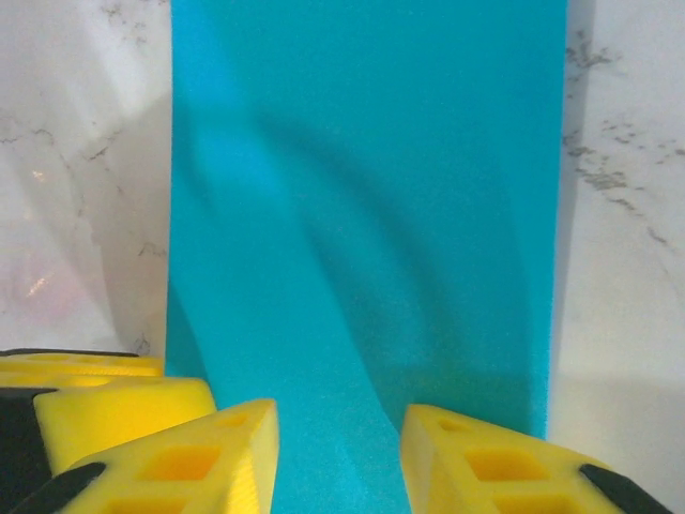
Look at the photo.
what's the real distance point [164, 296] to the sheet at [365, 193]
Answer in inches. 3.3
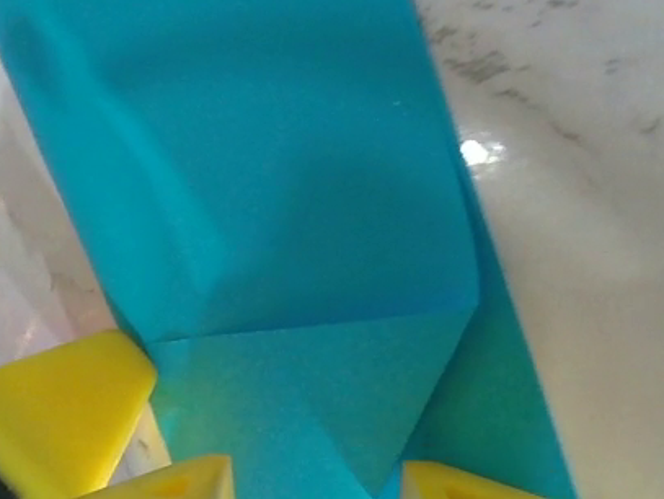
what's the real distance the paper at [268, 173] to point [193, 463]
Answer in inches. 1.7
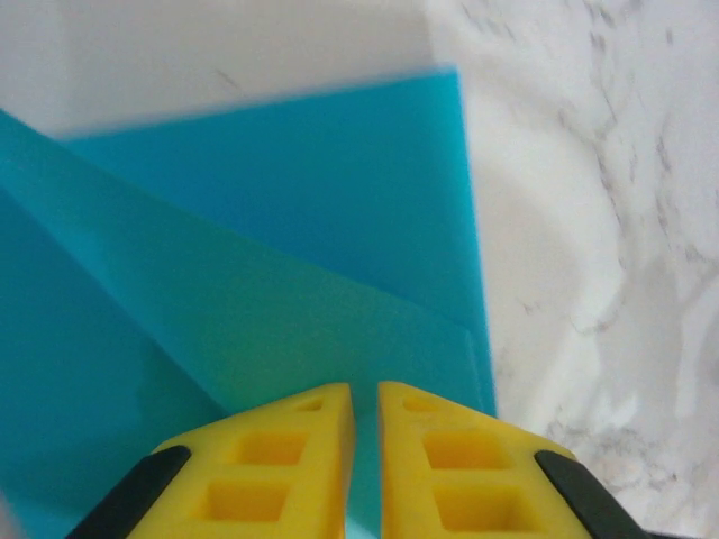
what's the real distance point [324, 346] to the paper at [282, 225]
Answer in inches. 1.0
